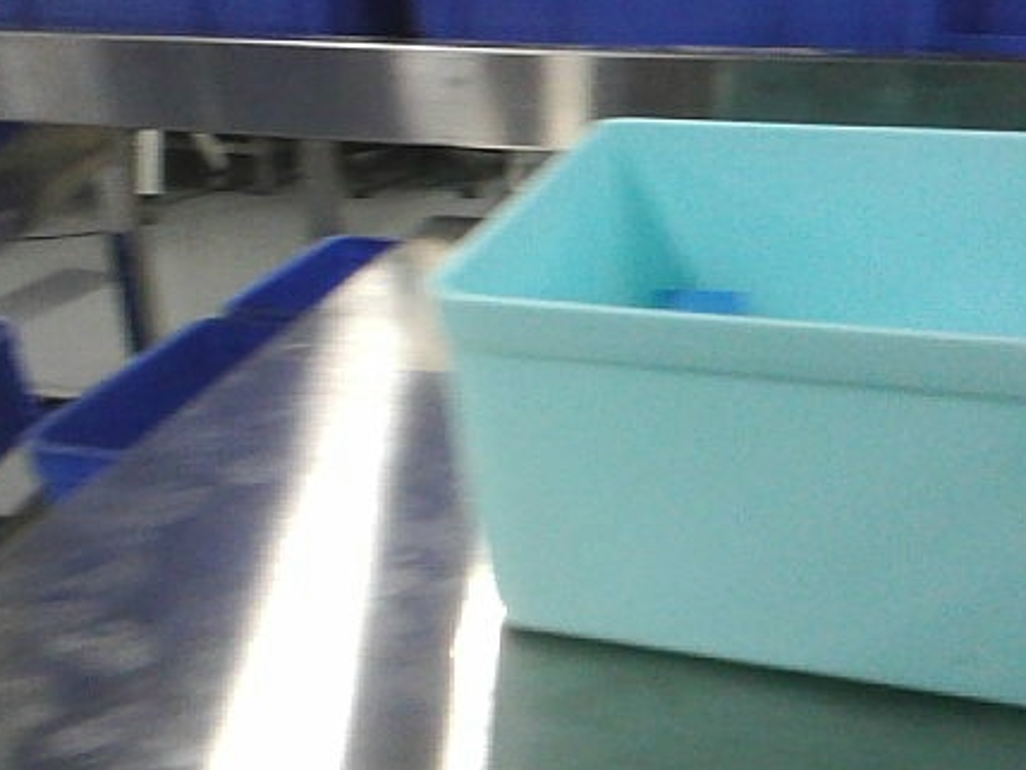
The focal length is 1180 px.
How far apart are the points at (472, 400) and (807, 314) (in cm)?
24.1
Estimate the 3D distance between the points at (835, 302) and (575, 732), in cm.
23.8
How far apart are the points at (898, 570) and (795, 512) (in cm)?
2.8
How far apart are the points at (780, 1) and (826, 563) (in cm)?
52.1
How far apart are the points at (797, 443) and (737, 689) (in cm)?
7.4
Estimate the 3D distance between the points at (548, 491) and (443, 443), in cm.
2.9
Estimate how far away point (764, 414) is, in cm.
27.3
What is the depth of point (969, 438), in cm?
26.5
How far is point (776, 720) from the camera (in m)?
0.307
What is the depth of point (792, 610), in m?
0.294
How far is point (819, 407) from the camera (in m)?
0.269
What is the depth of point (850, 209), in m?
0.475
